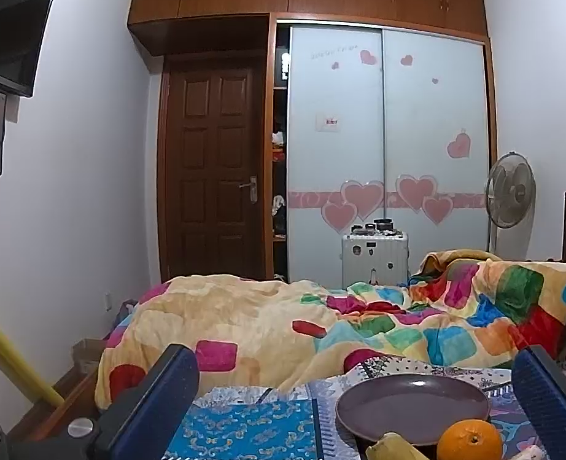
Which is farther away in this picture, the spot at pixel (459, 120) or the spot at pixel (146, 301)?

spot at pixel (459, 120)

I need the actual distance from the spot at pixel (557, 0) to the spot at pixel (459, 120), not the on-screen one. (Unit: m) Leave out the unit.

1.07

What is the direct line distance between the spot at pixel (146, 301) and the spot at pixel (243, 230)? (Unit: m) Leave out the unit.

1.94

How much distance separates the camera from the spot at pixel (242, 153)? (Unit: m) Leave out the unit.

2.87

